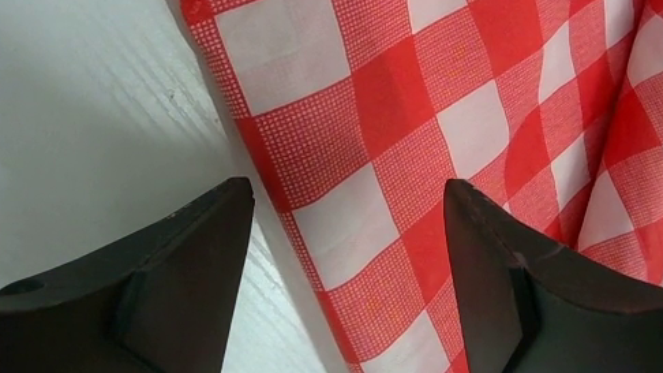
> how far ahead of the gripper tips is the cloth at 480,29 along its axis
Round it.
7 centimeters
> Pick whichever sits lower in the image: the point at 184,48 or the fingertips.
The fingertips
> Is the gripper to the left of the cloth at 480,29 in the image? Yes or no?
Yes
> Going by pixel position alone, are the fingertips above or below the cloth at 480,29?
Below
